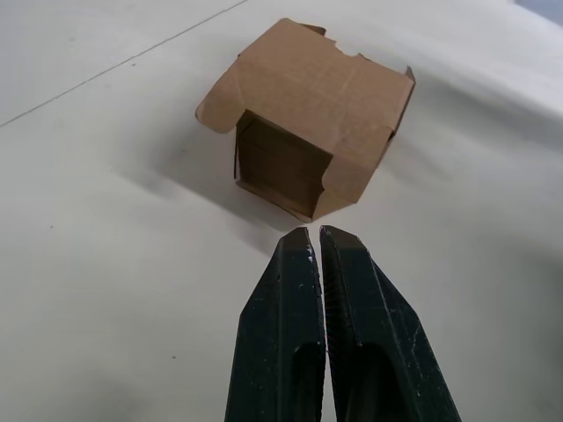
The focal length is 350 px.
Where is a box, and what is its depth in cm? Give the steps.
Position in the image: (315, 112)
Edge pixels: (225, 72), (381, 157)
Size in the image = √((381 − 225)² + (157 − 72)²) = 178 px
Real size ≈ 9.1 cm
Distance = focal length × real size / size in the image = 350 × 9.1 / 178 = 17.9 cm
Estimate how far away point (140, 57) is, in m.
0.263
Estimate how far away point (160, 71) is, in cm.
26.0
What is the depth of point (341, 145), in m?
0.171
